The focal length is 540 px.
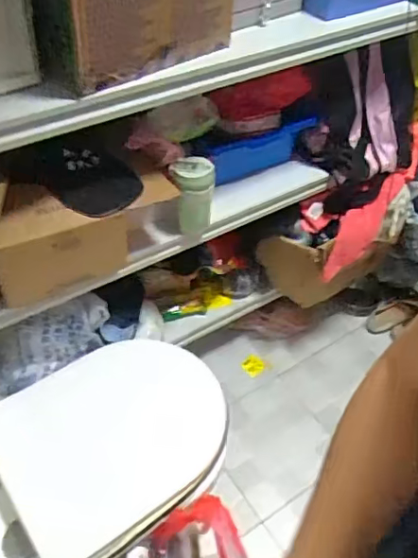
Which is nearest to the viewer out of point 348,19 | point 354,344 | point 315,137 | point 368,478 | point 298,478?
point 368,478

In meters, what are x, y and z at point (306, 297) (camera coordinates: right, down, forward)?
(0.284, 0.053, 1.585)

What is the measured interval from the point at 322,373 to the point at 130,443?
712 mm

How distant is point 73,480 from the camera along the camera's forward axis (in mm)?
1032

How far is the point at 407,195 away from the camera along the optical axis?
1.417 meters

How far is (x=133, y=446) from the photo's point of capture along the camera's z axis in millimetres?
1098

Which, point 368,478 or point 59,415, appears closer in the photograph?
point 368,478

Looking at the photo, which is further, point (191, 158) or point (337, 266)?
point (337, 266)

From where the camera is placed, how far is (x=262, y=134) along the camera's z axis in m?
1.257

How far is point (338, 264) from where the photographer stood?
1.391m

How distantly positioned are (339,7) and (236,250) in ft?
1.942

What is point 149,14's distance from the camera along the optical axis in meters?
0.826

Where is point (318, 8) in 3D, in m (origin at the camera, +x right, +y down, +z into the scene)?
(0.223, -0.553, 1.091)

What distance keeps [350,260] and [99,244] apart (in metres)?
0.691

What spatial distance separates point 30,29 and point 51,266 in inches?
15.96

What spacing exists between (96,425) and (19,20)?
0.741m

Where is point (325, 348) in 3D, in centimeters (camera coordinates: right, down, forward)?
(35.4, 21.0, 166.2)

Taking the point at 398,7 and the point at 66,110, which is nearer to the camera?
the point at 66,110

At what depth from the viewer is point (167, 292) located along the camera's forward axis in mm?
1438

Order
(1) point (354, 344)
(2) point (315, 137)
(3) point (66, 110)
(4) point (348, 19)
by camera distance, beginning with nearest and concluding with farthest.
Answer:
(3) point (66, 110) → (4) point (348, 19) → (2) point (315, 137) → (1) point (354, 344)

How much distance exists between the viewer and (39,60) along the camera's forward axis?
81.3 centimetres

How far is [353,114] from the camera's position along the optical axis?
1247mm

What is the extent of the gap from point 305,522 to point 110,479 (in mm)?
706
